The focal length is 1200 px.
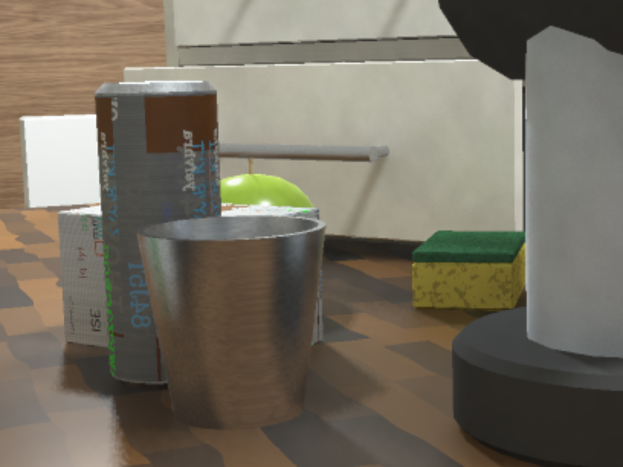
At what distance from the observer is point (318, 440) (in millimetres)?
450

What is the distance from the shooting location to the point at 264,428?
1.535 ft

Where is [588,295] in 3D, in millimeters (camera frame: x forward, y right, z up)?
(419, 98, -22)

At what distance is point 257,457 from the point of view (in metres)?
0.433

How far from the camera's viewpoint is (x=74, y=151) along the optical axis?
91.65 inches

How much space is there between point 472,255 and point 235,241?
0.253 m

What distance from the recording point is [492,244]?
695 mm

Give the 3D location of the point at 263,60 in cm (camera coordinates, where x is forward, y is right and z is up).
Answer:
(99.5, -4.0, 14.4)

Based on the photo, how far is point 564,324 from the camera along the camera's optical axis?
42.8 cm

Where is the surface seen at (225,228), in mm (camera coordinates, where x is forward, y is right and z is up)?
(517, -37, 2)

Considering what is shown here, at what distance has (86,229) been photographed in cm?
61.0

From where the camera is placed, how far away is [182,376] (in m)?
0.469

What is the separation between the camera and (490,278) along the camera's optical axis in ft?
2.192
